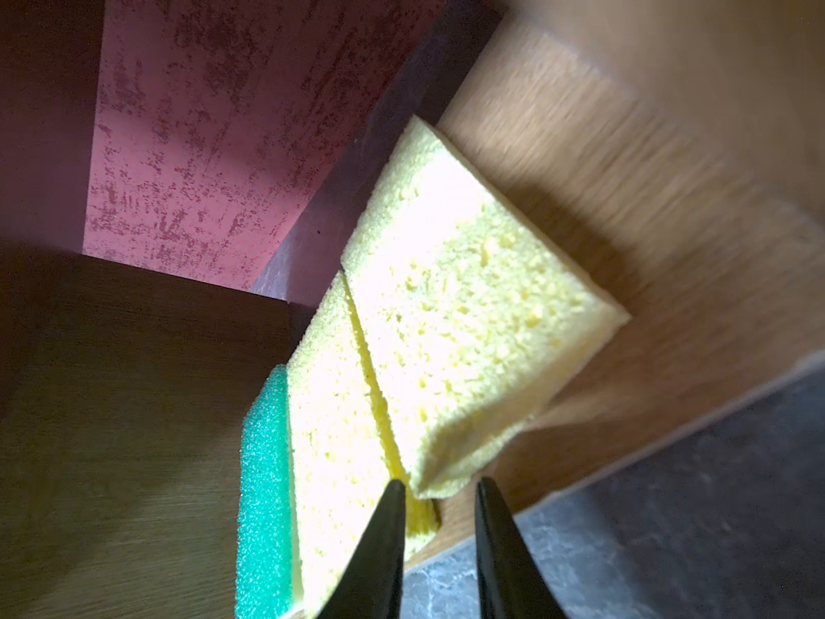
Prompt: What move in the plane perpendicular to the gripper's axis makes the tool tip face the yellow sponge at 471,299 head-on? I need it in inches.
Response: right: 0.5 inches, then up: 1.7 inches

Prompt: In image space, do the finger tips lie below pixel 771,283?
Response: yes

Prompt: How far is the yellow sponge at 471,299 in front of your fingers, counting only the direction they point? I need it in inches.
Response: about 1.1 inches

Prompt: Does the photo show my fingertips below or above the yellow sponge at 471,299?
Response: below

